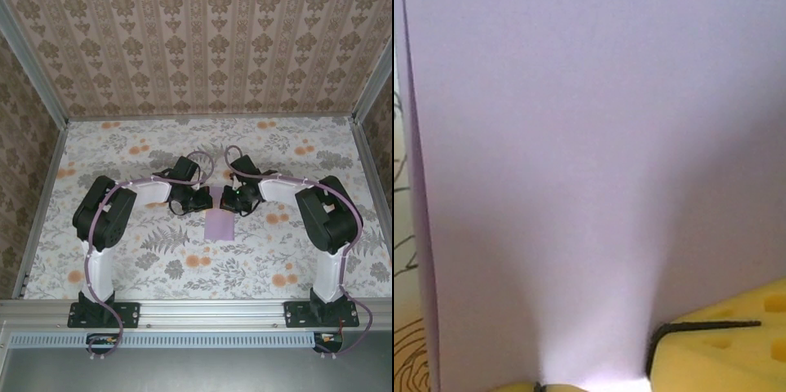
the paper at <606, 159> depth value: 9.3 centimetres
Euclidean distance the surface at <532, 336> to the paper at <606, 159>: 3.5 centimetres
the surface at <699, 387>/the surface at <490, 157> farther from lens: The surface at <699, 387>
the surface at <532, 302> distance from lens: 8.7 centimetres
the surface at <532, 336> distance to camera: 8.9 centimetres
